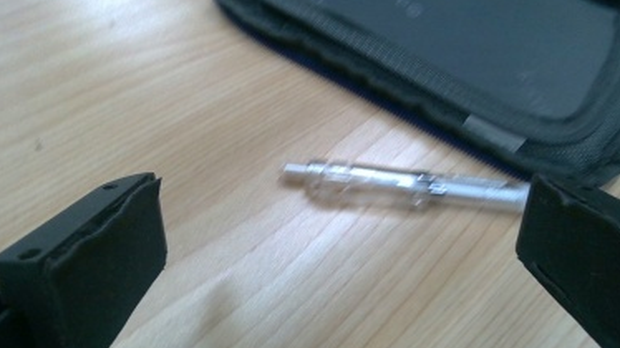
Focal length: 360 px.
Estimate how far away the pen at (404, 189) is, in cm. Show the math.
True size ~ 1.5 cm
Edge pixels: (403, 206), (407, 171)
Size in pixels = sqrt((407 - 403)**2 + (206 - 171)**2) = 35 px
Distance = focal length * true size / size in pixels = 360 * 1.5 / 35 = 15.4 cm
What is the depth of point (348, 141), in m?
0.163
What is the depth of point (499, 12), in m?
0.172
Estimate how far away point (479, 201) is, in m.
0.145
